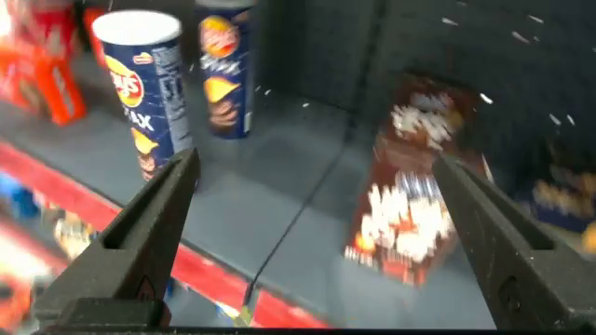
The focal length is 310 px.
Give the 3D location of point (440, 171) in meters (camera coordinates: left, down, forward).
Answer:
(-0.054, 0.002, 0.116)

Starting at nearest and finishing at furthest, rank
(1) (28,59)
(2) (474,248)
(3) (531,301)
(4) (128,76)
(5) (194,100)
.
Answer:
(3) (531,301) < (2) (474,248) < (4) (128,76) < (1) (28,59) < (5) (194,100)

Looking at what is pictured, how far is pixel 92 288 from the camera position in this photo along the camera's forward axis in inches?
2.49

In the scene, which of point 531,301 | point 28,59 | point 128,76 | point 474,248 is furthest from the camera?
point 28,59

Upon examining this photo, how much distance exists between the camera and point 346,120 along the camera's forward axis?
0.486 meters

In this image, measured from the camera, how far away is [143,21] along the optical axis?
10.49 inches

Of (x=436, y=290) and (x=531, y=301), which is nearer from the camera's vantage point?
(x=531, y=301)

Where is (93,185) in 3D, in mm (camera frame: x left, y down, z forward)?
(264, 24, 390)

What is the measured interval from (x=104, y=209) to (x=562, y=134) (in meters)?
0.574

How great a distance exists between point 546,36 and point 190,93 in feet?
1.740

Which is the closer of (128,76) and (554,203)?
(128,76)

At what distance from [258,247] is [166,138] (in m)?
0.154

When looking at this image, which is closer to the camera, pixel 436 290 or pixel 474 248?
pixel 474 248

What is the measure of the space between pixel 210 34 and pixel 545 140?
438 mm

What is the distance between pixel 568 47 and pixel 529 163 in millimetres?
151

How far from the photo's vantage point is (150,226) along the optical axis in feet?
0.265

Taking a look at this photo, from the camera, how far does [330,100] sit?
48.3cm

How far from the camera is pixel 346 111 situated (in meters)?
0.478

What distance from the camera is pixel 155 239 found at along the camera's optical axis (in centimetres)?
8.3

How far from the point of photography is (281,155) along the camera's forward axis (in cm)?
46.3

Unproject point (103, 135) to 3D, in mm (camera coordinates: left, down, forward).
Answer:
(302, -49, 470)

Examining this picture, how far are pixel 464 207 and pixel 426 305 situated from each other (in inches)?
10.29

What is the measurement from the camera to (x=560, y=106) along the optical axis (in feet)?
1.172
